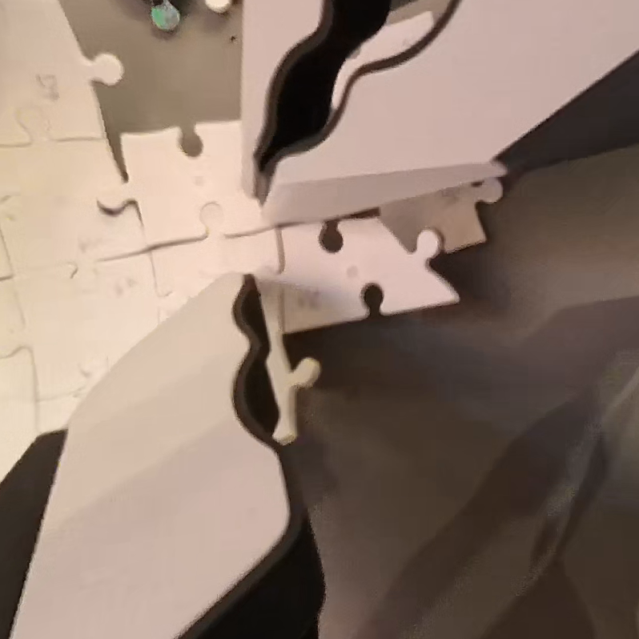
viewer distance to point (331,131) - 10.8 centimetres
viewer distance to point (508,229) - 14.7 centimetres
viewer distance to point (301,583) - 7.7 centimetres
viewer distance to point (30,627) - 7.2 centimetres
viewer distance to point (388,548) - 14.8 centimetres
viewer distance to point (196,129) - 15.3 centimetres
